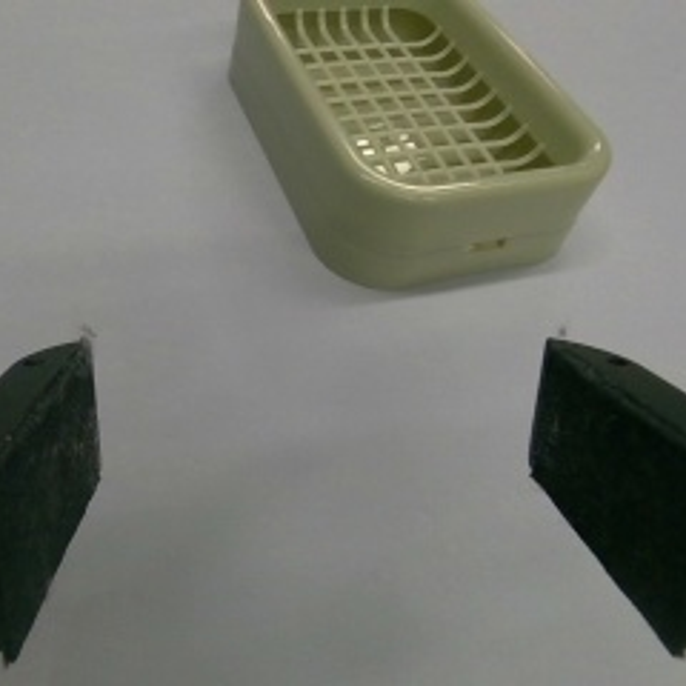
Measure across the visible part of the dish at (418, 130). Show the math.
Real size ≈ 10.2 cm
Opposite edges: (261, 145), (607, 145)
Size in pixels = 607 - 261 = 346 px
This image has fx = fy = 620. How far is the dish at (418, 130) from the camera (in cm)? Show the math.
Depth = focal length * real size / size in pixels = 620 * 10.2 / 346 = 18.3 cm
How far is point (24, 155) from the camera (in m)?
0.192
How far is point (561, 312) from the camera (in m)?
0.181
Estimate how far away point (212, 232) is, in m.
0.182
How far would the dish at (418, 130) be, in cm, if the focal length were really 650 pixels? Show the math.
Depth = focal length * real size / size in pixels = 650 * 10.2 / 346 = 19.2 cm
